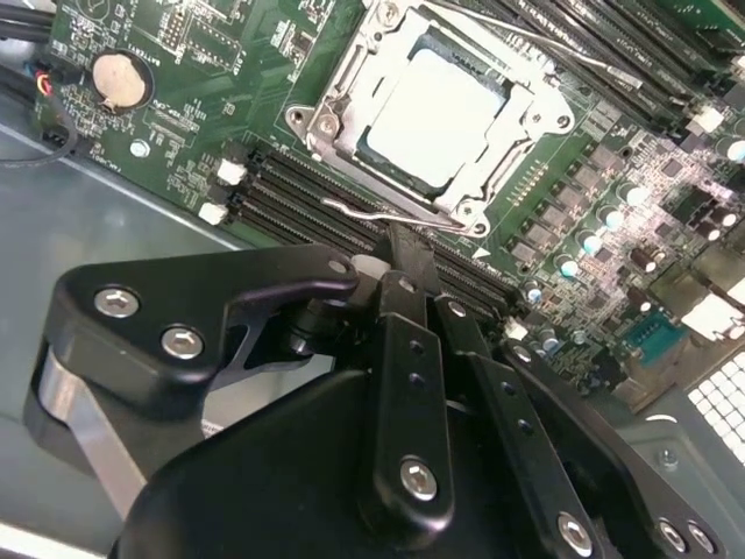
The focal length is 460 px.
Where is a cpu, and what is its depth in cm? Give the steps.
Position in the image: (437, 105)
Edges: (406, 171), (466, 72)
Apparent size = sqrt((466 - 406)^2 + (171 - 72)^2) = 116 px
Physical size ≈ 4.4 cm
Depth = focal length * physical size / apparent size = 460 * 4.4 / 116 = 17.4 cm
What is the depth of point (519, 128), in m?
0.189
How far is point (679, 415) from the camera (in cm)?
21.1
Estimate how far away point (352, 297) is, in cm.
11.4
